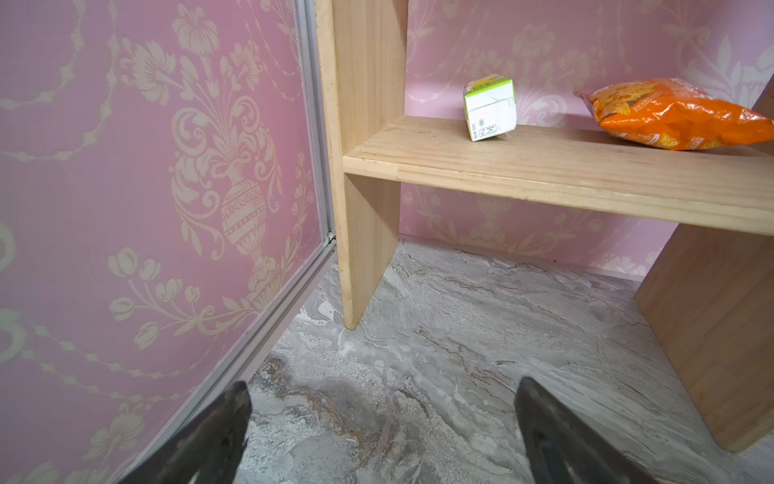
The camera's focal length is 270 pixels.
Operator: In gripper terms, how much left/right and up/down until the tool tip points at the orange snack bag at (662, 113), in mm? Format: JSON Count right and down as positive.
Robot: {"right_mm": 249, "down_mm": -72}
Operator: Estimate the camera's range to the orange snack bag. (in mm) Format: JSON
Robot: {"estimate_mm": 242}
